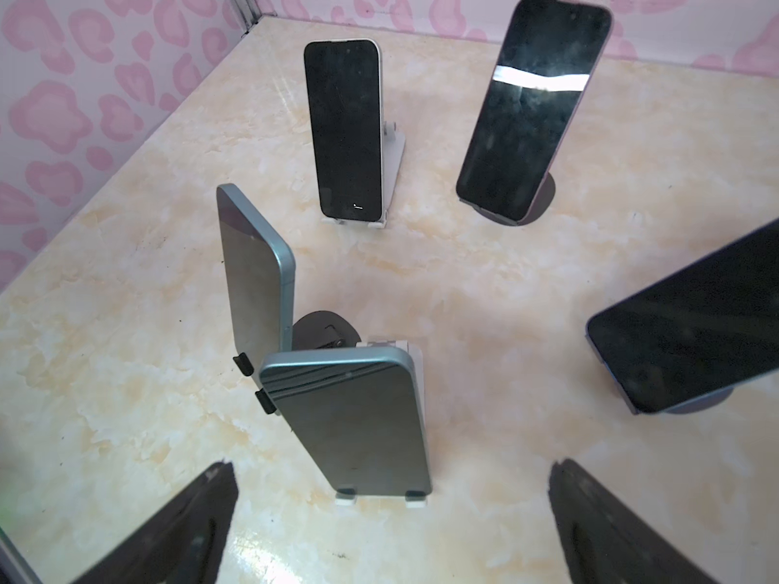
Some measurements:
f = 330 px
Estimate the distance between the fingertips and the blue-edged phone seen at column 345, row 396. Roughly is fine.
Answer: 6 cm
Q: how far are the fingertips from the dark round stand seen at column 319, row 331? Roughly is fine.
Answer: 23 cm
To get my fingers lined up with the white stand seen at column 394, row 138, which way and how far do I move sideways? Roughly is fine.
Answer: 1 cm right
To center the gripper's aim on the white stand seen at column 394, row 138, which vertical direction in the camera picture?
Answer: Up
fingertips to the white stand seen at column 394, row 138, forward component along the approach axis only? Roughly is fine.
Answer: 36 cm
